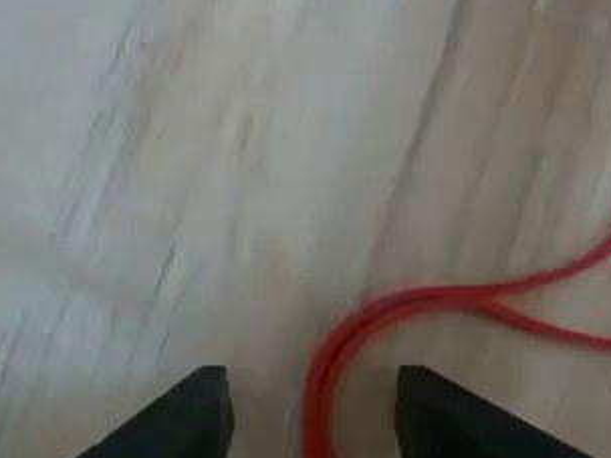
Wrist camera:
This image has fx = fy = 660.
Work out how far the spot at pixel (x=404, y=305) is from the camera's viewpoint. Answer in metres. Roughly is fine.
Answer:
Around 0.11 m
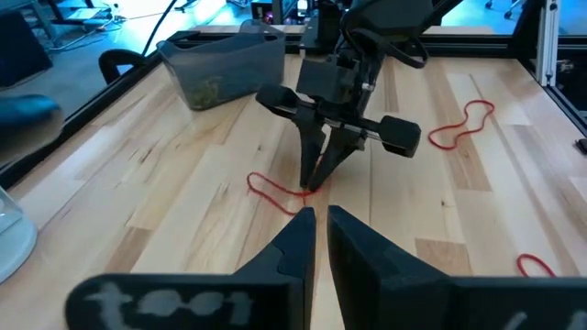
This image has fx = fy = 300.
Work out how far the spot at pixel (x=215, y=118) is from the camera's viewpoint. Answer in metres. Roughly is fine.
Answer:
Around 0.47 m
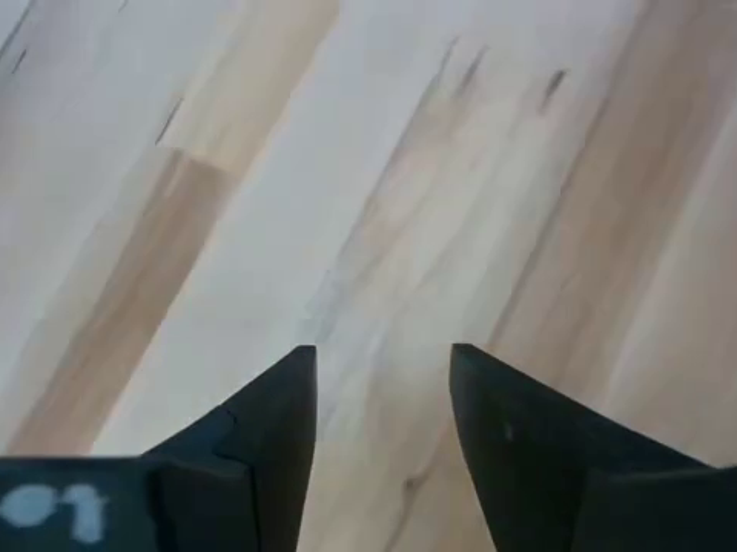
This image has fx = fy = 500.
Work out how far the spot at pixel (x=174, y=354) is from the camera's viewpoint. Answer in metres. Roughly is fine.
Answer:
Around 0.16 m
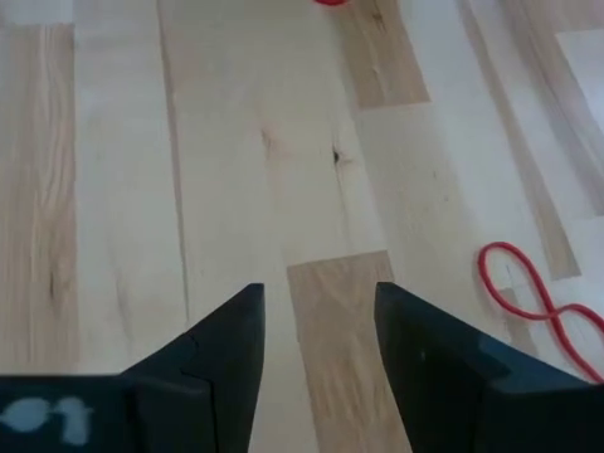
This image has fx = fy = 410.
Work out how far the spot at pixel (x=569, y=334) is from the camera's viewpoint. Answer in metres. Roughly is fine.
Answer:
Around 0.18 m
